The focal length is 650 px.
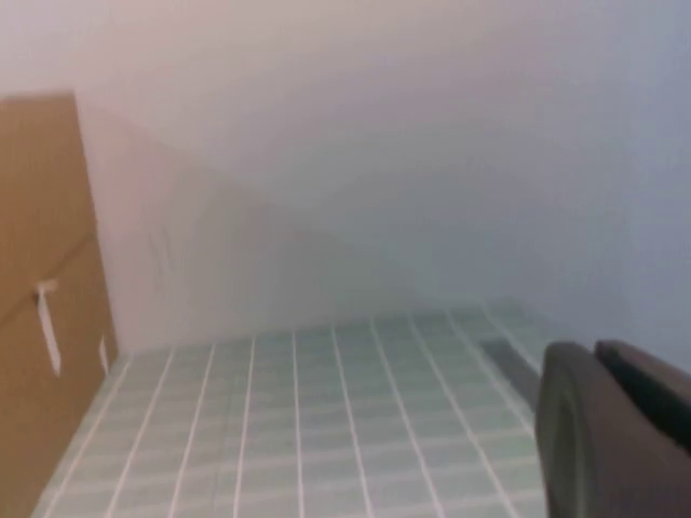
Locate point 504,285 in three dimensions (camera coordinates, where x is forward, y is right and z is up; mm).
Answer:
(806, 206, -24)

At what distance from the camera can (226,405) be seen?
62.9 cm

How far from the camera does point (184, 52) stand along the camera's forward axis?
66.0cm

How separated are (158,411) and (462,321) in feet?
1.190

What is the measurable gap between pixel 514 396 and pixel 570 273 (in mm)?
267

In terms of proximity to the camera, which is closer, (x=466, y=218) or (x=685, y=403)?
(x=685, y=403)

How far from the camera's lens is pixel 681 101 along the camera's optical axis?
745mm

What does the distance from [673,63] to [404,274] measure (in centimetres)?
37.8

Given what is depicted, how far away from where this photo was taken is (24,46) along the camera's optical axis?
64.1 centimetres

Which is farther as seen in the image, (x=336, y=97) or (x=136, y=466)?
(x=336, y=97)

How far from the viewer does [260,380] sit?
67.5 cm

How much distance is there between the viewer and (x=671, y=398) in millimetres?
84

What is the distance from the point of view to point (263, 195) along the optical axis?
727 millimetres

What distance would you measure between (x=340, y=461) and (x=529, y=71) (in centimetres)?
46.2

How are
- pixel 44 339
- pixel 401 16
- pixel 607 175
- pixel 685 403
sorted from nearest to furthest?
pixel 685 403
pixel 44 339
pixel 401 16
pixel 607 175

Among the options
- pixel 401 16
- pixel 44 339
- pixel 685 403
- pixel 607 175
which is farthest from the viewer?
pixel 607 175

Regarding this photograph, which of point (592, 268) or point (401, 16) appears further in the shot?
point (592, 268)

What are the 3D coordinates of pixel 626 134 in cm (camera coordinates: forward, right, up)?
(75.4, 33.1, 15.2)

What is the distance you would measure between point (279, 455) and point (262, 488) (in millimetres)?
42

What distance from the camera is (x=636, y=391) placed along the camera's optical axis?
87 millimetres

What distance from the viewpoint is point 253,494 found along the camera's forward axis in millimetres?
492

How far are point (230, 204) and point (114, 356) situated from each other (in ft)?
0.731

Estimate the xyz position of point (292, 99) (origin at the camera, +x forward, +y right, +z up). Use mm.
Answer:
(692, -48, 177)
